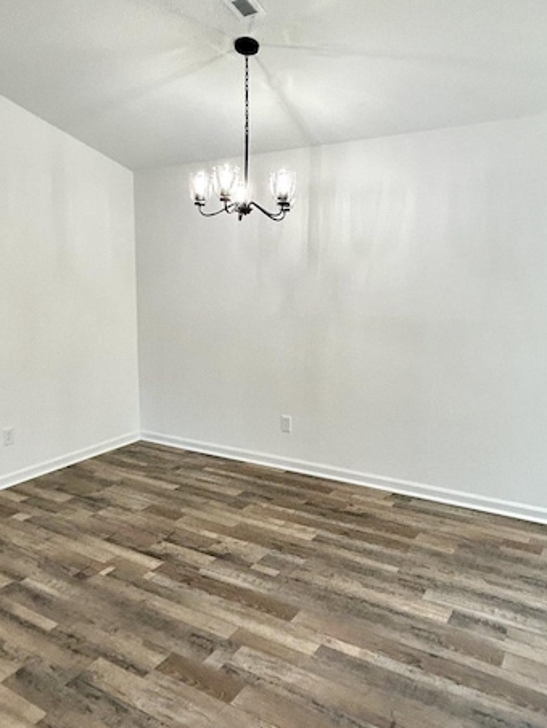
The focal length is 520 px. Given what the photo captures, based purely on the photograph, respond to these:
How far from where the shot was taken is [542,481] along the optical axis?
3423mm

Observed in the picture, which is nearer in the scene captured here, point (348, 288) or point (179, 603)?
point (179, 603)

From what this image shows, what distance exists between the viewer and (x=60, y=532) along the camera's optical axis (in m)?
3.19

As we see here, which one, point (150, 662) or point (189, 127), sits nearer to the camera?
point (150, 662)

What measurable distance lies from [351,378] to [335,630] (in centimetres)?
200

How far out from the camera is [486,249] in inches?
135

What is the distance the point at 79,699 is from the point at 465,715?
4.52 feet

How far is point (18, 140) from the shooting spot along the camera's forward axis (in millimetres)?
3779

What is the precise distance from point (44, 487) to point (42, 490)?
7cm

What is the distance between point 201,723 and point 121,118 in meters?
3.81

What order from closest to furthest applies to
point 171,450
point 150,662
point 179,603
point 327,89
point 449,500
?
point 150,662 < point 179,603 < point 327,89 < point 449,500 < point 171,450

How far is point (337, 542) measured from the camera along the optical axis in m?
3.15

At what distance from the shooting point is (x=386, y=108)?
3.31 metres

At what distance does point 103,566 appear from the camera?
9.23 feet

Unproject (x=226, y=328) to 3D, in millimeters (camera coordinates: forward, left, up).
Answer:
(4543, 432, 323)

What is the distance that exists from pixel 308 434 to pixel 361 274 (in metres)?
1.35

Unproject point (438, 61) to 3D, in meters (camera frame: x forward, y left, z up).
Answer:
(2.81, -0.89, 1.65)

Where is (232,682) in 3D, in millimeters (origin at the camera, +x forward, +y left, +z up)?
(2003, 163, -1203)

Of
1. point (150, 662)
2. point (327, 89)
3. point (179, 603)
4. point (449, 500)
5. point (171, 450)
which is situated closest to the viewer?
point (150, 662)

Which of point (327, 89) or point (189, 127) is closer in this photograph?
point (327, 89)

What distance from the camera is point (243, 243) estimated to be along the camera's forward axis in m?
4.33

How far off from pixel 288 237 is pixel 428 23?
1.85m

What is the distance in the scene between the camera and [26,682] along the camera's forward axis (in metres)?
1.97
